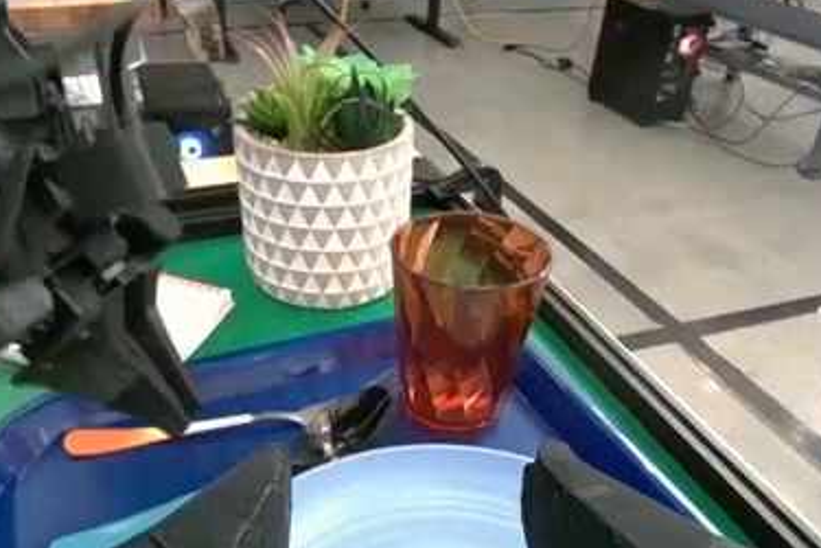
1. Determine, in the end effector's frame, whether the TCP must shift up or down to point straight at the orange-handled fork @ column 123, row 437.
Down.
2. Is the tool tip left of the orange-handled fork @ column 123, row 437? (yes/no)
No.
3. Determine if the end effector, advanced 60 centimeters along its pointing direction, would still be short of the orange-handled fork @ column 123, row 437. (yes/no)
No.
